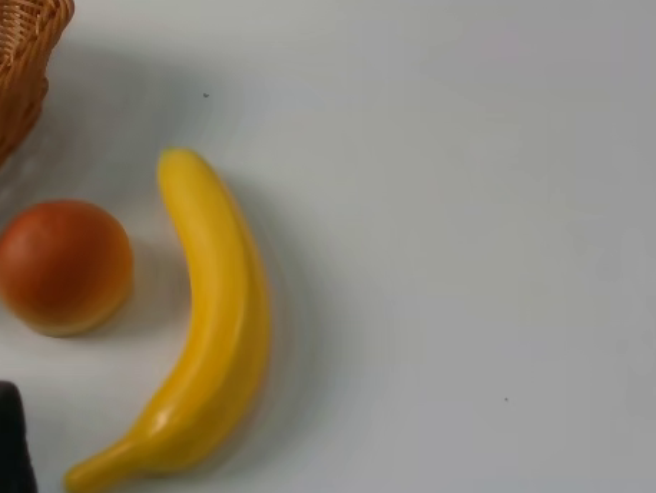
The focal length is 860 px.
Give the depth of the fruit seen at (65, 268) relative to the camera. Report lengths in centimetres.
From where the picture was taken, the fruit seen at (65, 268) is about 40.3cm away.

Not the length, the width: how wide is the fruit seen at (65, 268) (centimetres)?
To fit around the fruit seen at (65, 268), the fingers should spread 6.6cm.

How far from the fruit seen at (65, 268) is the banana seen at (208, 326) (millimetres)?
The real-world distance between the banana seen at (208, 326) and the fruit seen at (65, 268) is approximately 75mm.

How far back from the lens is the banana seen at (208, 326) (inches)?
Measured from the camera, the banana seen at (208, 326) is 15.2in away.

